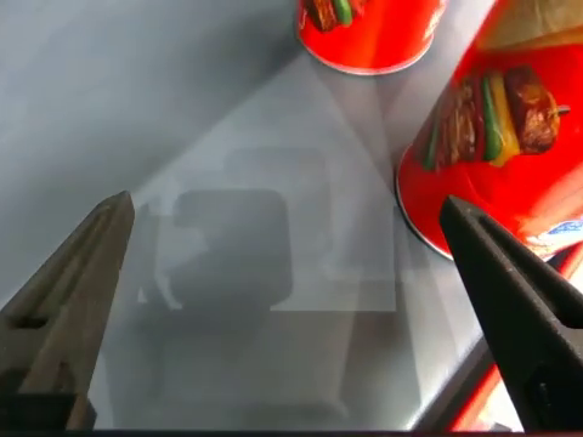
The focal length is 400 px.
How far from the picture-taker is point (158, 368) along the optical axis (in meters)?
0.13

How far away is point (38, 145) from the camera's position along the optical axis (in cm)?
16.7

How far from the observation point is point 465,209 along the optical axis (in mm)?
119

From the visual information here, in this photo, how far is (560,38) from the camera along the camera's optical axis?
0.09 meters

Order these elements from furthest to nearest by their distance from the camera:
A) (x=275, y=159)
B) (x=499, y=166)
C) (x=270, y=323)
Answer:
(x=275, y=159) → (x=270, y=323) → (x=499, y=166)

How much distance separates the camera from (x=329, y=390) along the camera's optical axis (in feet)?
0.42

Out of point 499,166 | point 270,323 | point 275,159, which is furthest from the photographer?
point 275,159

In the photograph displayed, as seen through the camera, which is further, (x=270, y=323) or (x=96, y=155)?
(x=96, y=155)

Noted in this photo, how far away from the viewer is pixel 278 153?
0.17m

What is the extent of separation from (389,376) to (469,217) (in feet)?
0.19

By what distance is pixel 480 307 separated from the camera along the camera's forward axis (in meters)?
0.11

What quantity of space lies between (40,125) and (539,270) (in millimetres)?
195

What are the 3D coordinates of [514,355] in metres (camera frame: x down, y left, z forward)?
(0.032, -0.051, 0.095)

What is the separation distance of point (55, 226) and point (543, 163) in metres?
0.16

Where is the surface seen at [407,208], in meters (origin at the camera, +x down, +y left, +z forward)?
(-0.004, -0.043, 0.154)

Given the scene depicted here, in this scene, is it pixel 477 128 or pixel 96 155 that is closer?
pixel 477 128

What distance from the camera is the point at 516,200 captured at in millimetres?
116

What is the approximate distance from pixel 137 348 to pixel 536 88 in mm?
137

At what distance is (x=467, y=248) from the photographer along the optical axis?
0.12 metres

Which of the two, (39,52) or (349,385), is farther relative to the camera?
(39,52)

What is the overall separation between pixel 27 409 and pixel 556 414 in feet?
0.32

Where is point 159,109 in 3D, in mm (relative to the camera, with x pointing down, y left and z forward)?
(-49, 60, 176)

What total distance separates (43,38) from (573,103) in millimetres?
229
